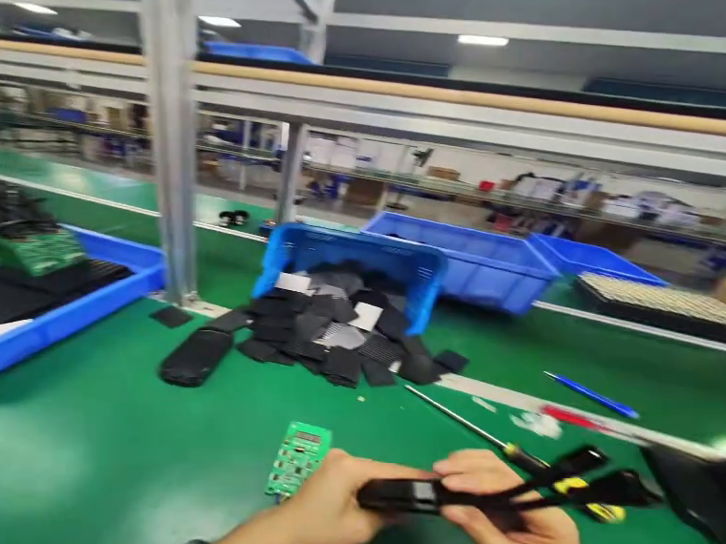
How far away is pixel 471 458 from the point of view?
26.6 centimetres

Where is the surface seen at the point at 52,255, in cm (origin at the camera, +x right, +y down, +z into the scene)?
(-59.9, -4.2, 50.6)

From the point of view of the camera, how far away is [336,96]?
32.8 centimetres

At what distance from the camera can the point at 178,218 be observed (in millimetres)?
442

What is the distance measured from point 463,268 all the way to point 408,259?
0.617ft

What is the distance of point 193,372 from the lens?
40.7cm

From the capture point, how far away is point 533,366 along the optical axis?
2.654 ft

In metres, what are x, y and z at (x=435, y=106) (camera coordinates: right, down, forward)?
(0.075, -0.231, 0.319)

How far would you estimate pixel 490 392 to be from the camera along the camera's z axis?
550 mm

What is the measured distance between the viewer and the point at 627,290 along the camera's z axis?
1018 millimetres

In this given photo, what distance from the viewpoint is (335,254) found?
2.269ft

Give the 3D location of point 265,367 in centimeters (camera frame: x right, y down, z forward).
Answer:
(-15.6, 19.9, 47.4)

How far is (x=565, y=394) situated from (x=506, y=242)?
54.6 cm

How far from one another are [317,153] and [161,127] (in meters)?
3.826

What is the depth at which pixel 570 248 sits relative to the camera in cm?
148.7

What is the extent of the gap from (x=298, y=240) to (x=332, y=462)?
532 millimetres
